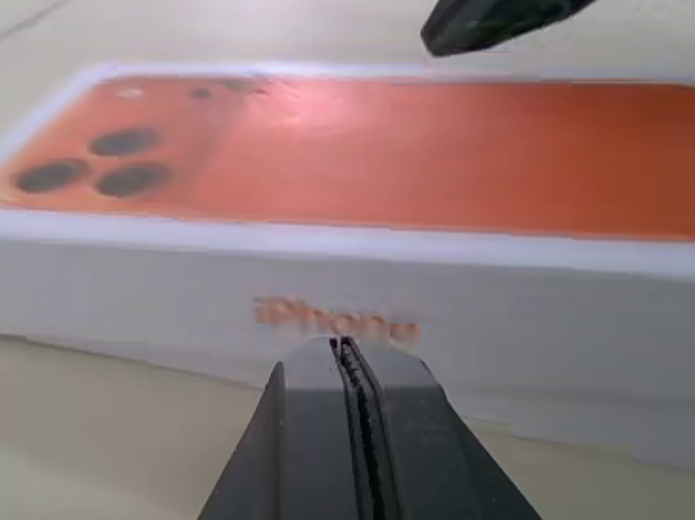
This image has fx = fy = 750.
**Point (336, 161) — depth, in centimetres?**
16.3 centimetres

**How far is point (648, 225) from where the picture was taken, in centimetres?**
13.8 centimetres

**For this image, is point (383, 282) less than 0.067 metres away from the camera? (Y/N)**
N

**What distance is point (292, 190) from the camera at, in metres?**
0.153 metres

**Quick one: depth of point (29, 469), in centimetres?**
14.0 centimetres

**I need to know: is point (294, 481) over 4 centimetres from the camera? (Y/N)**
Y

